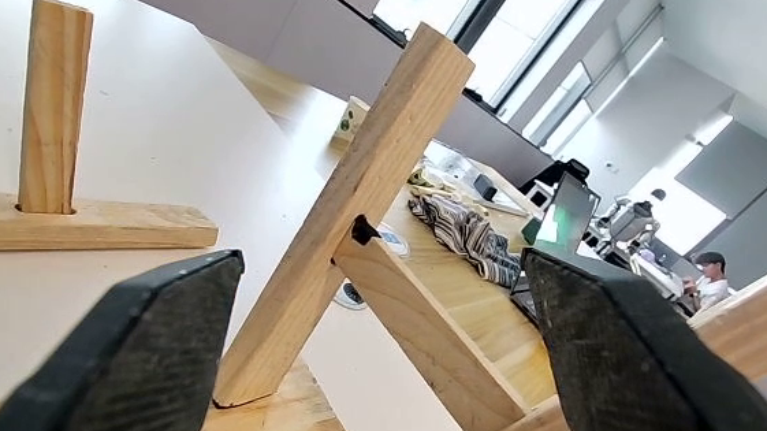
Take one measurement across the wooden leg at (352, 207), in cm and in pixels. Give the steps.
Real size ≈ 21.1 cm
Edges: (236, 404), (450, 42)
Apparent size = √((450 − 236)² + (404 − 42)²) = 421 px
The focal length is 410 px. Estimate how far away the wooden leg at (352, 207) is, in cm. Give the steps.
Depth = focal length × real size ÷ apparent size = 410 × 21.1 ÷ 421 = 20.5 cm
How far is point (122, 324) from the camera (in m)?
0.061
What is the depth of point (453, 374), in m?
0.165
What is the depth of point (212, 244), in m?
0.354
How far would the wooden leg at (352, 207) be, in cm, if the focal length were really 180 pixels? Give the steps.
Depth = focal length × real size ÷ apparent size = 180 × 21.1 ÷ 421 = 9.0 cm
